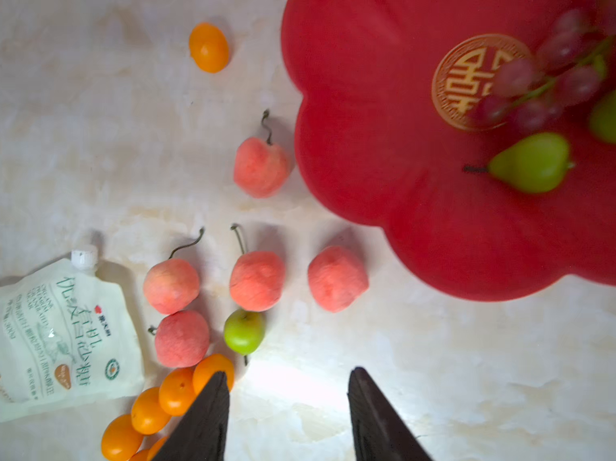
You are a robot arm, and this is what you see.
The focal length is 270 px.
**Question:** If the photo is cropped starting at the upper edge, would the green pear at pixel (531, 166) be removed before the orange at pixel (208, 46)?
**Answer:** no

**Question:** Sorting the image centre and the orange at pixel (208, 46) by x ascending, which comes first, the centre or the object?
**Answer:** the object

**Question:** Which side of the frame, left or right, would you cut away to lose the green pear while keeping the orange at pixel (208, 46)?
**Answer:** right

**Question:** In a Ken Burns effect going from the peach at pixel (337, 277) to the green pear, does the view drift right or left?
**Answer:** right

**Question:** If rows were numbered upward starting from the bottom edge, which of the peach or the green pear would be in a higher-numbered row?
**Answer:** the green pear

